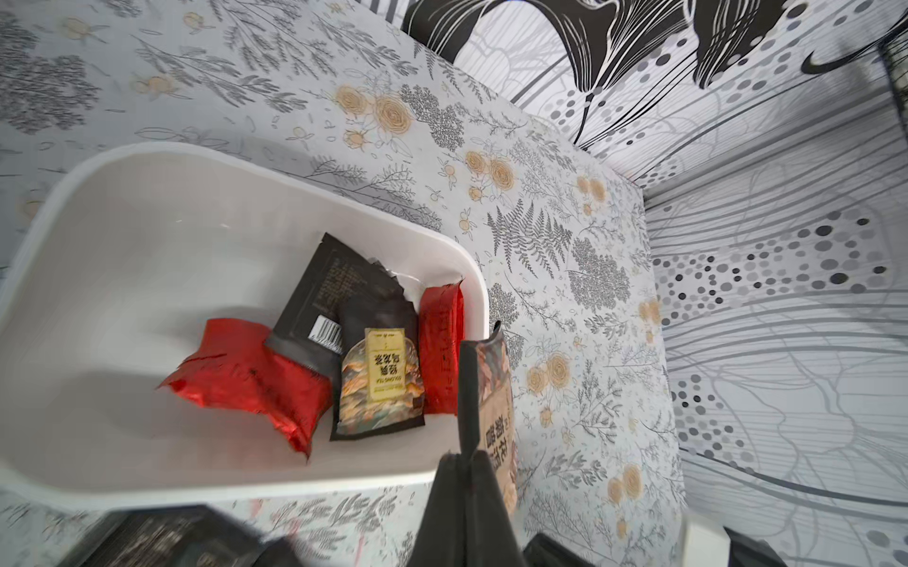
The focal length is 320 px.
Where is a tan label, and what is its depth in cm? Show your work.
Pixel: (386, 347)
Edges: (368, 365), (406, 362)
Size in the image = sqrt((406 - 368)^2 + (365 - 362)^2) = 38 px
Actual size: about 3.1 cm
Depth = focal length * actual size / size in the image = 320 * 3.1 / 38 = 26.1 cm
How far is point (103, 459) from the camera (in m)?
0.15
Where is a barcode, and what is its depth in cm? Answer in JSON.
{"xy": [326, 329], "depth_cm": 21.8}
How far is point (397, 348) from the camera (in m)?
0.26
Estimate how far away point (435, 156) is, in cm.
35.0
